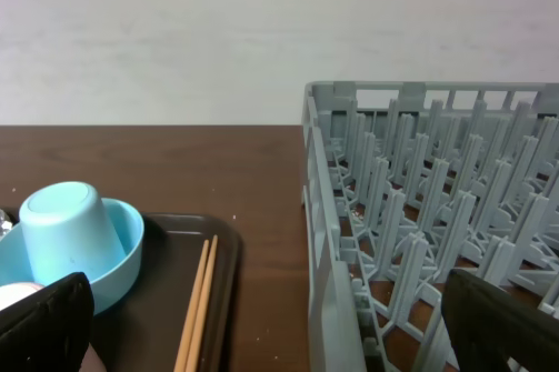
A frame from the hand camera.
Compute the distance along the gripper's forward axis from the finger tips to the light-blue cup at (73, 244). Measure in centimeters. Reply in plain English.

Along the tool axis, the light-blue cup at (73, 244) sits beyond the tool tip by 14.6 cm.

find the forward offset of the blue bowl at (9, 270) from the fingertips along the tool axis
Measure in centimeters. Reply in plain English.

Looking down the gripper's axis, the fingertips are behind the blue bowl at (9, 270) by 15.2 cm.

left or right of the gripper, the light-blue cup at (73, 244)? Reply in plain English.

To line up with the light-blue cup at (73, 244), the gripper must shift left.

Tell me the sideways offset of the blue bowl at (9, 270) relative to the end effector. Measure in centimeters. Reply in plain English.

For the fingers to line up with the blue bowl at (9, 270), the hand should shift 19.9 cm left.

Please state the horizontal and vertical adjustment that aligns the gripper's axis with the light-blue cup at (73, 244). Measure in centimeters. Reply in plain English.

To line the gripper up with the light-blue cup at (73, 244) in its own frame, it should move 13.8 cm left and 9.0 cm down.

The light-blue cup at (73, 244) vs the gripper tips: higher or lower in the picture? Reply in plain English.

In the picture, the light-blue cup at (73, 244) appears higher than the gripper tips.

